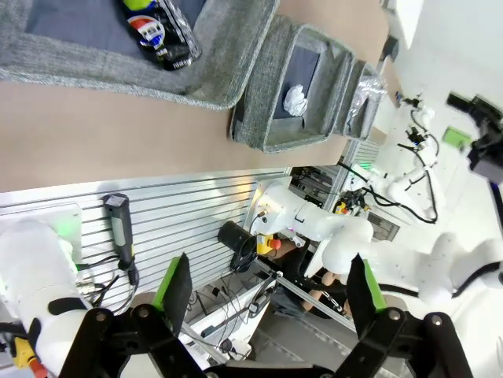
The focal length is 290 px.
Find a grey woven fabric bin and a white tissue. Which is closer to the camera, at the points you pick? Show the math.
Grey woven fabric bin: at (231, 27), depth ~ 33.4 cm
White tissue: at (295, 101), depth ~ 55.0 cm
Depths: 33.4 < 55.0
Closer to the camera: grey woven fabric bin
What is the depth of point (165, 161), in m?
0.454
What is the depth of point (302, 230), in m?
0.971
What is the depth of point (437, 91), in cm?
311.0
